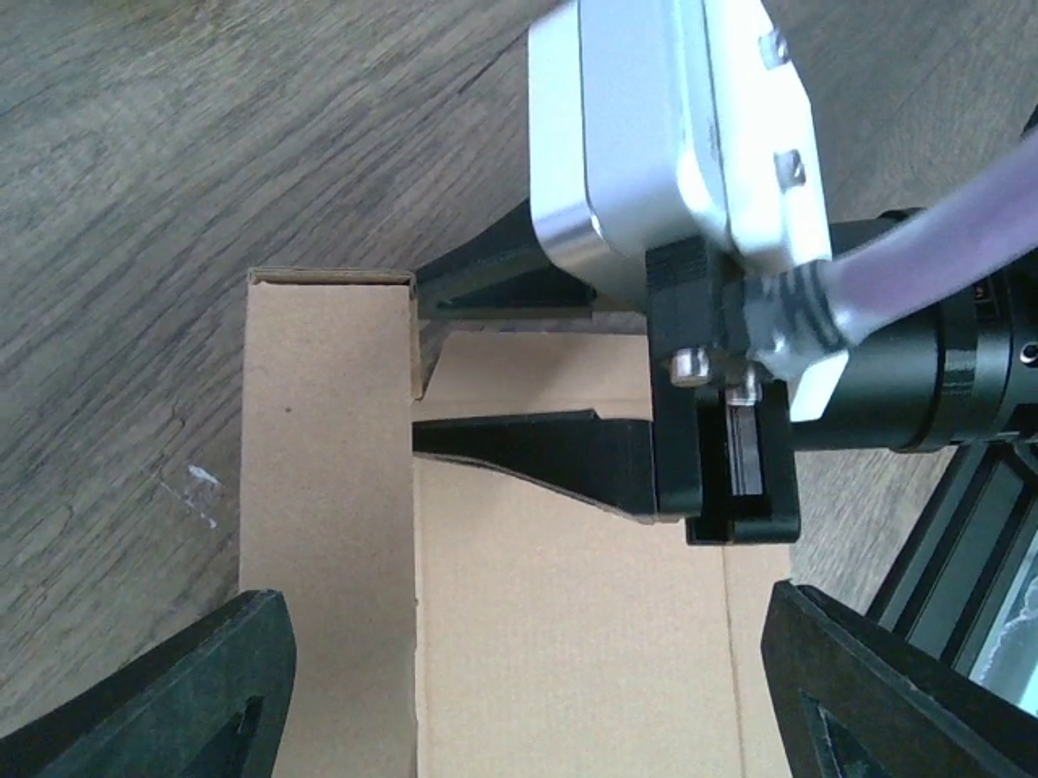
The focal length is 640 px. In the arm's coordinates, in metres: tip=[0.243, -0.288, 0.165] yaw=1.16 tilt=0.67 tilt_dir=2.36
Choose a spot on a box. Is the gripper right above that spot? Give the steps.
Box: at (492, 624)
Going straight down, the gripper lands at: (417, 556)
Gap right in the picture ~ 0.029 m
Gap up in the picture ~ -0.027 m
Picture right, in the arm's axes = (cos(yaw), sin(yaw)) = (cos(1.16), sin(1.16)) = (0.399, 0.917)
Picture up, in the arm's axes = (-sin(yaw), cos(yaw)) = (-0.917, 0.399)
Move = gap right * picture right + gap up * picture up = 0.029 * (0.399, 0.917) + (-0.027) * (-0.917, 0.399) = (0.036, 0.016) m
Target = tip + move = (0.243, -0.288) + (0.036, 0.016) = (0.279, -0.272) m
Length of the move = sqrt(0.036**2 + 0.016**2) = 0.039 m
Lined up (within 0.02 m)? 0.039 >= 0.02, so no
